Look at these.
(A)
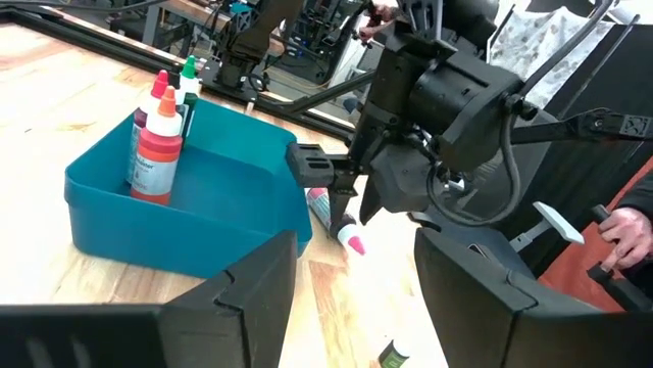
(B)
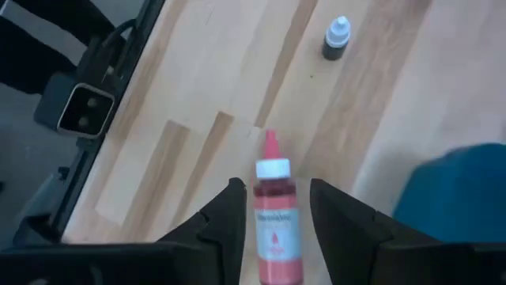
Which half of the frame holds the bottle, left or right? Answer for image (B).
Right.

